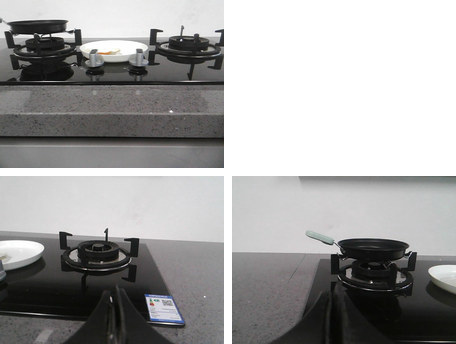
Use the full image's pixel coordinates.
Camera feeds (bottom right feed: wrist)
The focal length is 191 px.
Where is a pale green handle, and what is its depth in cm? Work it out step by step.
Location: (320, 237)
Edge pixels: (305, 233), (334, 243)
Size in pixels = √((334 − 305)² + (243 − 233)²) = 31 px
Real size ≈ 6.6 cm
Depth = focal length × real size ÷ size in pixels = 191 × 6.6 ÷ 31 = 40.7 cm
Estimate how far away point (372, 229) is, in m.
0.720
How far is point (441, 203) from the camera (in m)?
0.695
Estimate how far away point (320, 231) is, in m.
0.720
